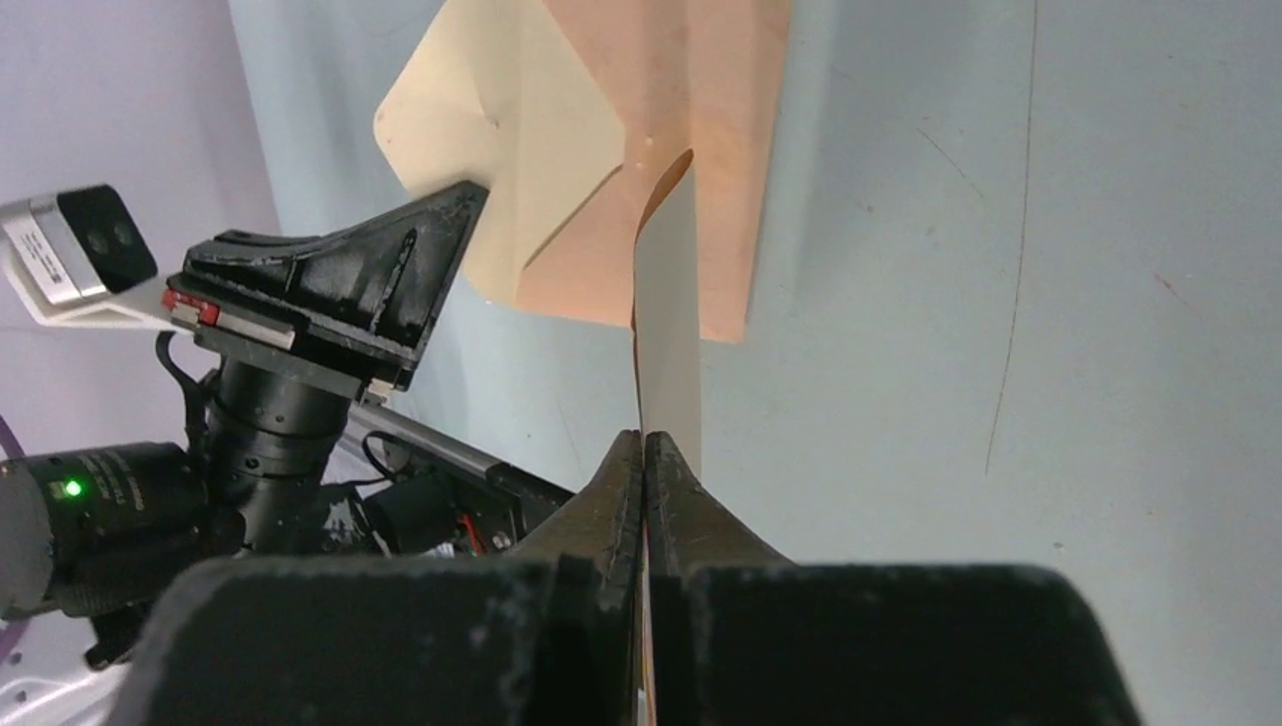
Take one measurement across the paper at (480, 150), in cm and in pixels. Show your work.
True size ≈ 9.5 cm
Endpoints: (416, 195), (590, 75)
Size in pixels = √((590 - 416)² + (195 - 75)²) = 211 px
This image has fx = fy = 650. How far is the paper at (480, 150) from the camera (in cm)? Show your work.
Depth = focal length · true size / size in pixels = 650 · 9.5 / 211 = 29.3 cm
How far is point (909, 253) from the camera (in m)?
0.24
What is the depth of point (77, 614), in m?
0.24
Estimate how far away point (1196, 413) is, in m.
0.20
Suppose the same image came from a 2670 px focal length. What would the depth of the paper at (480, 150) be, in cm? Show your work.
Depth = focal length · true size / size in pixels = 2670 · 9.5 / 211 = 120.2 cm
